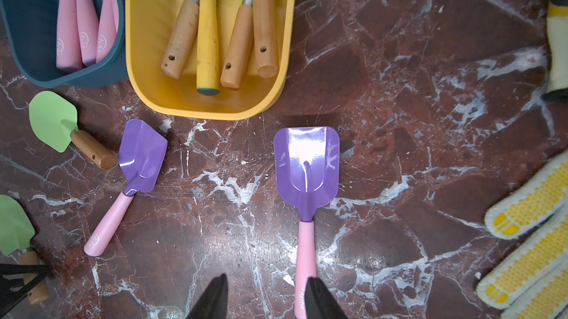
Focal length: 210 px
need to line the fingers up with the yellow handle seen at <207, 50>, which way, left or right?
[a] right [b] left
[b]
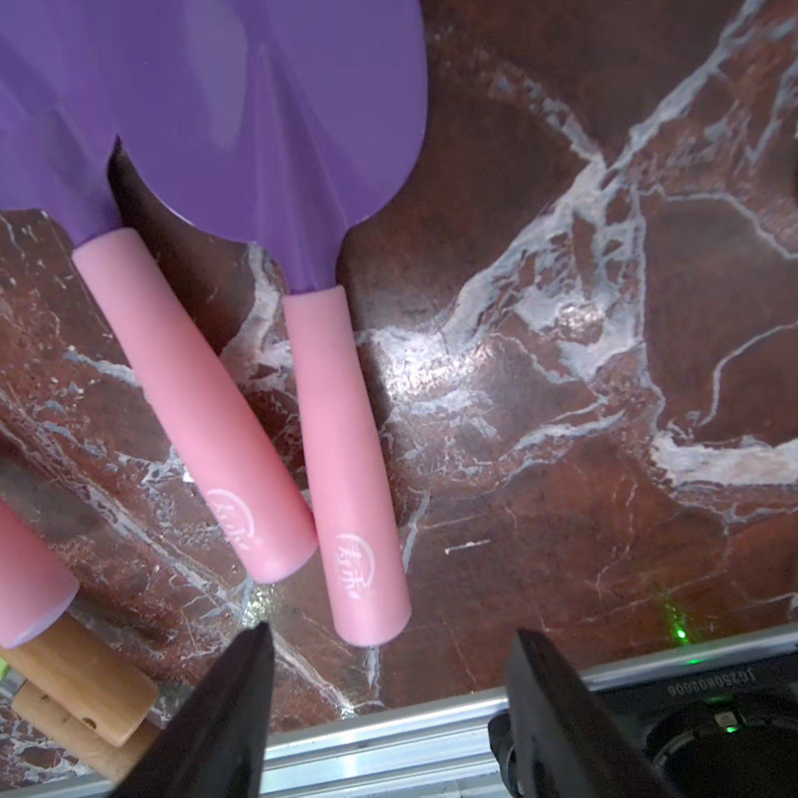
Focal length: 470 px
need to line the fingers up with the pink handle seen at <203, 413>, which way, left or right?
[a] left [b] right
[a]
